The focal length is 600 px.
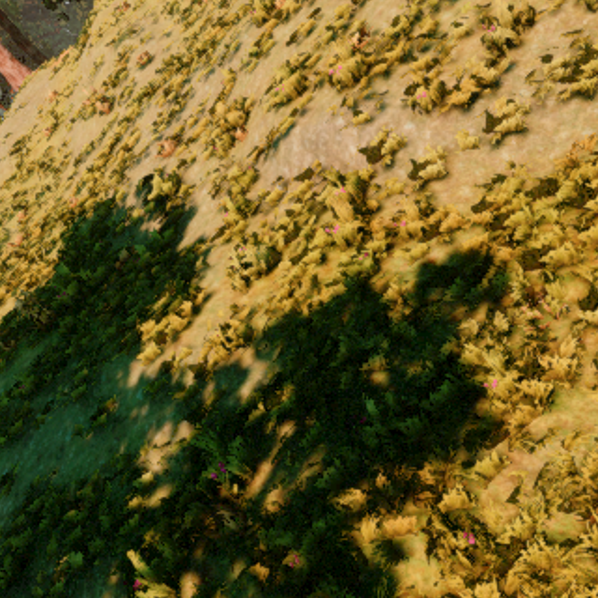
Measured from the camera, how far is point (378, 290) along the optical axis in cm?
655

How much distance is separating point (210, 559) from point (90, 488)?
210 cm

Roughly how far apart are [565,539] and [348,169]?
547 centimetres

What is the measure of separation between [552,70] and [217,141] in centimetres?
554

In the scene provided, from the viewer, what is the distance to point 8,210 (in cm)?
1785

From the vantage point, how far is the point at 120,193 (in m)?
12.4

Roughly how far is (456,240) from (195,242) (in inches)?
176

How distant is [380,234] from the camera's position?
701 centimetres

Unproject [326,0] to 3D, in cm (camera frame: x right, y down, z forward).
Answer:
(46, -525, 1084)

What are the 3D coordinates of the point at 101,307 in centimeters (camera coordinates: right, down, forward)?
(-323, 15, 969)

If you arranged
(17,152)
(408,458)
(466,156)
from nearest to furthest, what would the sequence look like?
(408,458) → (466,156) → (17,152)

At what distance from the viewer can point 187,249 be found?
9.40 metres

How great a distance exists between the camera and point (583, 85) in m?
6.66

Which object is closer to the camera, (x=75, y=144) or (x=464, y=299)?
(x=464, y=299)

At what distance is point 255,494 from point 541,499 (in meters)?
2.62

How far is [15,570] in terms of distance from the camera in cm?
692

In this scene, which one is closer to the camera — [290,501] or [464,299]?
[290,501]

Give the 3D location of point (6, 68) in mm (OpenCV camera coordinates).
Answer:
(-11249, -8808, 23075)

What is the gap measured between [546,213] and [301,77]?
16.9 feet

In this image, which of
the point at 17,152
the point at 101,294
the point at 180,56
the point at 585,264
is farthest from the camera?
the point at 17,152

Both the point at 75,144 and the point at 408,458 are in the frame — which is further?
the point at 75,144

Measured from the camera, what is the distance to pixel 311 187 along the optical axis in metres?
8.48

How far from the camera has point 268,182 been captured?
30.4 feet
